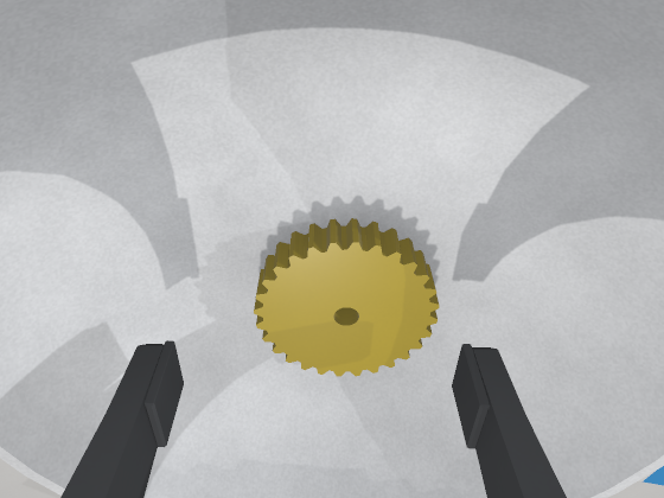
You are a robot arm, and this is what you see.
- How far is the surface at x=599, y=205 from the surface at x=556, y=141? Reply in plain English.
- About 0.7 inches, straight-line.
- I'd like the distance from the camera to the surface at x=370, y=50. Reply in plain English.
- Close to 3.7 inches.
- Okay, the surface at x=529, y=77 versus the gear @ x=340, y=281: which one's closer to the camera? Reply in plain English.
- Looks like the surface at x=529, y=77.
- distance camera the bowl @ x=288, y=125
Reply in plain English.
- The camera is 4.1 inches from the bowl @ x=288, y=125.
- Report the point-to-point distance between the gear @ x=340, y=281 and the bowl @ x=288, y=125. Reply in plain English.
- 1.5 inches
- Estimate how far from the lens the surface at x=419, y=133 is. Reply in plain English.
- I'd estimate 4.2 inches.
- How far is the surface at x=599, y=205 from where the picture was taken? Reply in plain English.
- Depth: 4.1 inches.
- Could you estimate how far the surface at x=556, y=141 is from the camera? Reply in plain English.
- Close to 3.9 inches.
